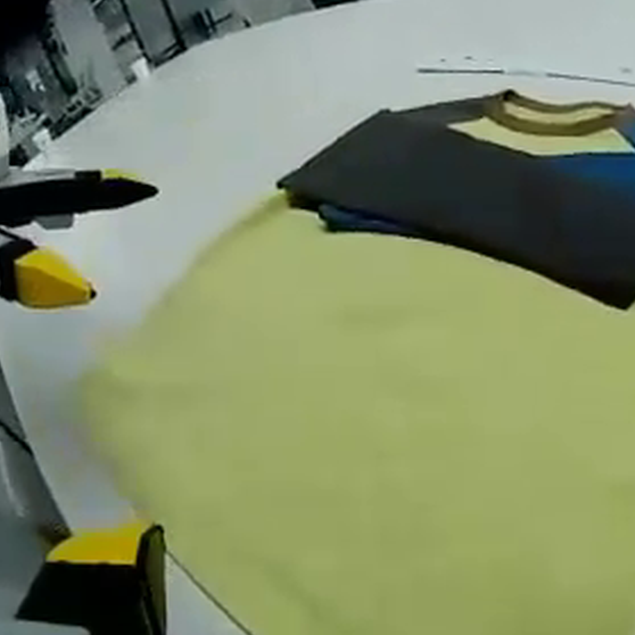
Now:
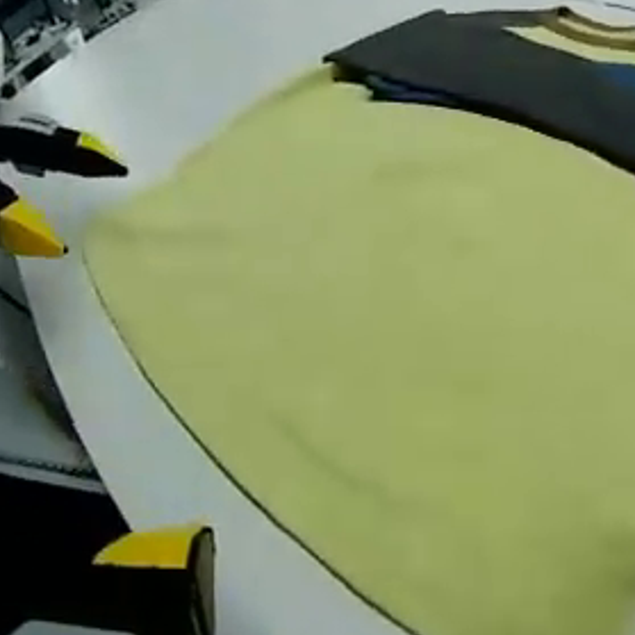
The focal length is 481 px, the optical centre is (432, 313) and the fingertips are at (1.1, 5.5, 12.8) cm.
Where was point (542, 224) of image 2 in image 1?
[491, 367]
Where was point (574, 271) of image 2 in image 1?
[523, 417]
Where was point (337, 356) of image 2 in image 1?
[314, 515]
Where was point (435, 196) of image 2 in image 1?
[390, 345]
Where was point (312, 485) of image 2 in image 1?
[305, 628]
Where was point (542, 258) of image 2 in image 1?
[492, 405]
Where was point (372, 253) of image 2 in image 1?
[335, 412]
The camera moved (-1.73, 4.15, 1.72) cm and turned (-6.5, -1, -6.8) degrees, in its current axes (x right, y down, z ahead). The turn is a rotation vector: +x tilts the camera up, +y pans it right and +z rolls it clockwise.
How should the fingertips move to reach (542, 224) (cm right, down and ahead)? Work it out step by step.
Match in image 1: (491, 367)
Lens distortion: small
Without the rotation = (491, 367) rotated by (6.5, 1, 6.8) degrees = (496, 319)
Disparity in y = 319 − 224 = 95 px
Pixels from centre = 319 − 313 = 6 px
Depth = (focal length × move down − pixels from centre × move ahead) ÷ disparity = (481 × 4.15 − 6 × 1.72) ÷ 95 = (1996.15 − 10.32) ÷ 95 = 1985.83 ÷ 95 = 20.9 cm
Right of the camera ≈ 4.9 cm
Down from the camera ≈ -4.0 cm
Offset = (right, down, depth) − fingertips = (4.9, -4.0, 20.9) − (1.1, 5.5, 12.8) = (3.8, -9.5, 8.1) cm
Between the fingers? no
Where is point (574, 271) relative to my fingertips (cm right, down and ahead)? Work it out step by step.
Match in image 1: (523, 417)
Lens distortion: small
Without the rotation = (523, 417) rotated by (6.5, 1, 6.8) degrees = (520, 372)
Disparity in y = 372 − 271 = 101 px
Pixels from centre = 372 − 313 = 59 px
Depth = (focal length × move down − pixels from centre × move ahead) ÷ disparity = (481 × 4.15 − 59 × 1.72) ÷ 101 = (1996.15 − 101.48) ÷ 101 = 1894.67 ÷ 101 = 18.8 cm
Right of the camera ≈ 5.7 cm
Down from the camera ≈ -1.7 cm
Offset = (right, down, depth) − fingertips = (5.7, -1.7, 18.8) − (1.1, 5.5, 12.8) = (4.6, -7.2, 6.0) cm
Between the fingers? no
